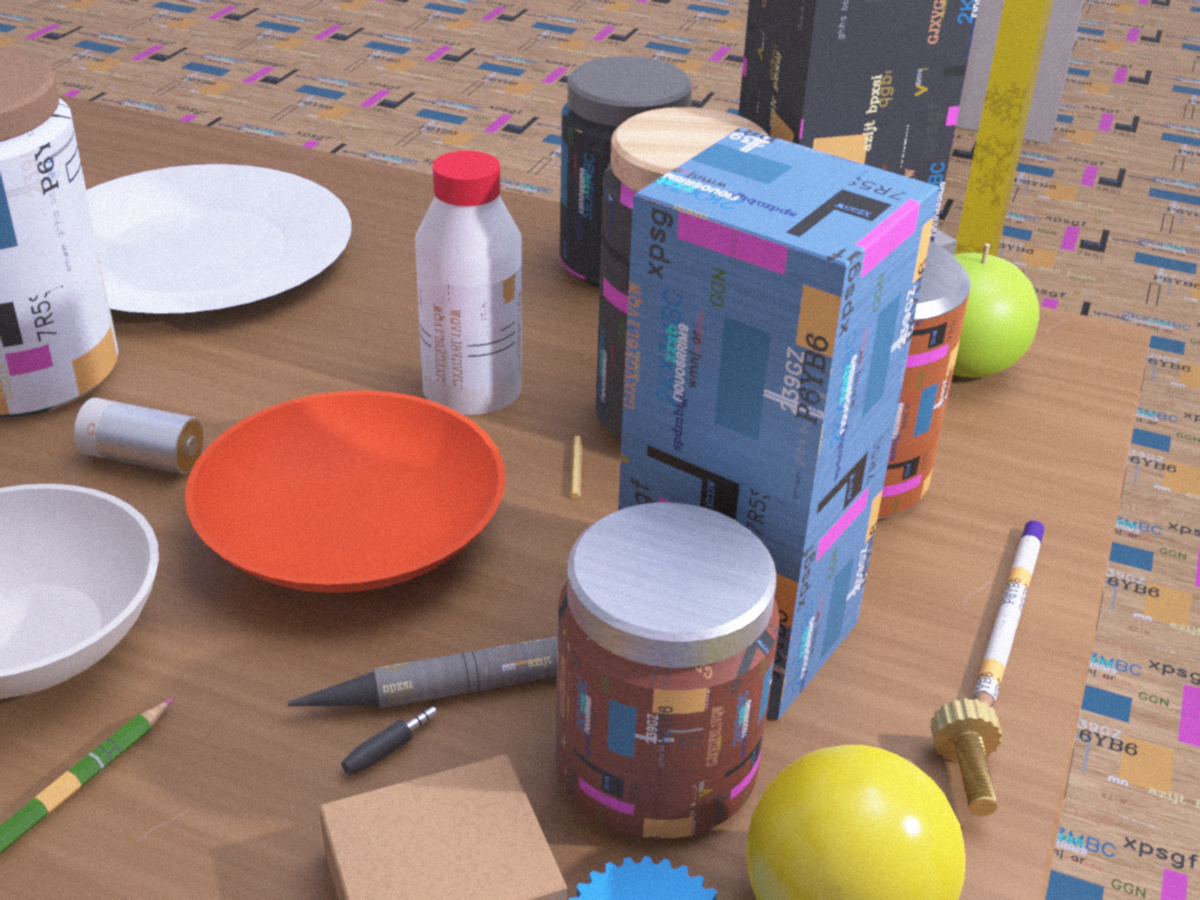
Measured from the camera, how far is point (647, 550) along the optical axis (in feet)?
1.514

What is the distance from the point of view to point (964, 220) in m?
2.518

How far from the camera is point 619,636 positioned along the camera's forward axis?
436 mm

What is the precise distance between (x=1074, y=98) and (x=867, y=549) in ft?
10.624

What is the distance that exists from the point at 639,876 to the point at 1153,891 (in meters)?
1.363

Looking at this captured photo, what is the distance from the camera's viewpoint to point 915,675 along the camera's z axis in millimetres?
555

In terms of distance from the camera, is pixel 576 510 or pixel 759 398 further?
pixel 576 510

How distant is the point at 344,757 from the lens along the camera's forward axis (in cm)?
51.3

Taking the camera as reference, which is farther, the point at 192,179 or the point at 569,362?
the point at 192,179

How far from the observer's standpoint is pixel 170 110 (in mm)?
3260

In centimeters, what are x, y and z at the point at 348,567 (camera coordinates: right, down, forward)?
(-10.3, 4.8, 59.0)

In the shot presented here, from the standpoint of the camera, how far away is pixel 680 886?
453mm

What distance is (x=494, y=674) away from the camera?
0.534 meters

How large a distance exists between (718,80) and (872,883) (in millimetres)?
3265

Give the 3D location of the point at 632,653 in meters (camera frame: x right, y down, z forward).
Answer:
(0.010, 0.062, 0.438)

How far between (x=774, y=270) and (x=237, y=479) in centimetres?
28.6

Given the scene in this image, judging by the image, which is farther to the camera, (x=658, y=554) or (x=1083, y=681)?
(x=1083, y=681)

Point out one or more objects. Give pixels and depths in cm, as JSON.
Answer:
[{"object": "box", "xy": [774, 363], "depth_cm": 45.2}, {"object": "jar", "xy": [664, 668], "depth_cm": 44.0}]
